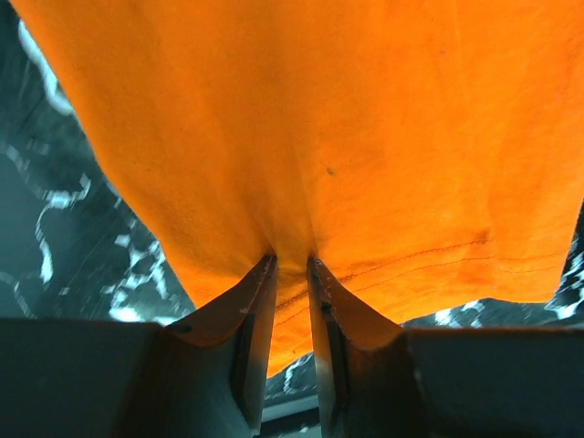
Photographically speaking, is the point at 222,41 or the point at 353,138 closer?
the point at 222,41

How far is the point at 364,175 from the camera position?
129 mm

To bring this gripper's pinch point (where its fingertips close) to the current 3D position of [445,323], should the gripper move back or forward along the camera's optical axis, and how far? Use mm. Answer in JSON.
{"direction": "forward", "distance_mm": 45}

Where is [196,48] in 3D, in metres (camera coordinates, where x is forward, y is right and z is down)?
(0.100, -0.027, -0.049)

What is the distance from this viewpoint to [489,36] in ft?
0.359

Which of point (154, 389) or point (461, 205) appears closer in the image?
point (154, 389)

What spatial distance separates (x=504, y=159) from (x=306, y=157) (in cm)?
7.5

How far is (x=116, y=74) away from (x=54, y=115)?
0.026 meters

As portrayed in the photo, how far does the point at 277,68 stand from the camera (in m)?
0.105

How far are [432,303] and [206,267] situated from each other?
0.334 ft

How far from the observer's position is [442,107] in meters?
0.120

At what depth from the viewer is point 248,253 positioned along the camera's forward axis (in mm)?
142

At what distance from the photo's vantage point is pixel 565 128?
0.411 feet

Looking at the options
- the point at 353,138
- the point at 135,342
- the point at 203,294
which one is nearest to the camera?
the point at 135,342

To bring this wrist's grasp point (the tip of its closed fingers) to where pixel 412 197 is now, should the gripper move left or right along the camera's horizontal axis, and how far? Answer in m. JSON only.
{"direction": "right", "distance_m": 0.047}

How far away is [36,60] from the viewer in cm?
10.1

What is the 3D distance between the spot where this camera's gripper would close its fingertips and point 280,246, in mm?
13

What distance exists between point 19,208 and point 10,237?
1.4 cm

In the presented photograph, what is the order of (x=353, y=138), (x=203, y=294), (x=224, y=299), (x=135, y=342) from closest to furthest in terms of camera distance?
(x=135, y=342)
(x=224, y=299)
(x=353, y=138)
(x=203, y=294)

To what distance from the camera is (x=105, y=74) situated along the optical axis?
0.101 meters

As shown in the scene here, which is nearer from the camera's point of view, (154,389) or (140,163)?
(154,389)

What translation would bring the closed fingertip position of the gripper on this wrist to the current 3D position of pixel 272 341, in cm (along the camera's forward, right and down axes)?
(1.3, -0.8, 3.5)

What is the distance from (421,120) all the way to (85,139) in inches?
4.38

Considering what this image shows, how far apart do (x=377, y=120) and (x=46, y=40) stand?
0.326 ft

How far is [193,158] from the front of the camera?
0.120 m

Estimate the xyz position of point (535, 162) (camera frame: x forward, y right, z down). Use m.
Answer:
(0.131, 0.090, -0.022)

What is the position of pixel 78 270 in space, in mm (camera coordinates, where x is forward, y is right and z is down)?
(139, -85, 19)
